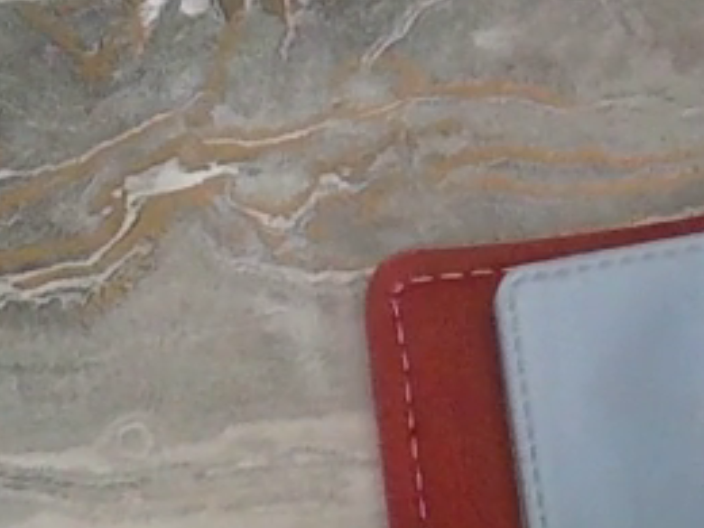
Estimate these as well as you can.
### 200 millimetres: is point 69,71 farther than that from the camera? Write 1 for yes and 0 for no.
0

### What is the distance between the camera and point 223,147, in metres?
About 0.116 metres.

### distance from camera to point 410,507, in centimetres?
About 10.3 centimetres.

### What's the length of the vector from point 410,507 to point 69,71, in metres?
About 0.059 metres.

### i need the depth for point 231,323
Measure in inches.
About 4.3 inches.

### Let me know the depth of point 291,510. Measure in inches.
About 4.1 inches.

